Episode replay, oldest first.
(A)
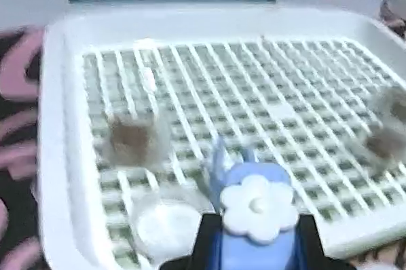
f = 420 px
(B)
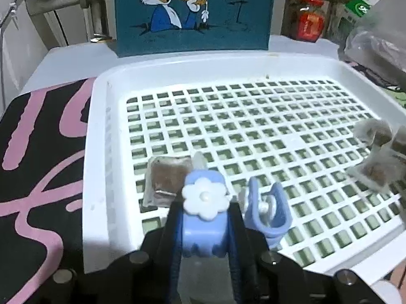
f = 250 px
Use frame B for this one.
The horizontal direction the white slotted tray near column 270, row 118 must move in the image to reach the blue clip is left.
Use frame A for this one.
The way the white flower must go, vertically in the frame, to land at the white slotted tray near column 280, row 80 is up.
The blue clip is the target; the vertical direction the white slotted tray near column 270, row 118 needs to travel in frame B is down.
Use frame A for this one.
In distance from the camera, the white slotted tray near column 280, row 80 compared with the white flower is farther.
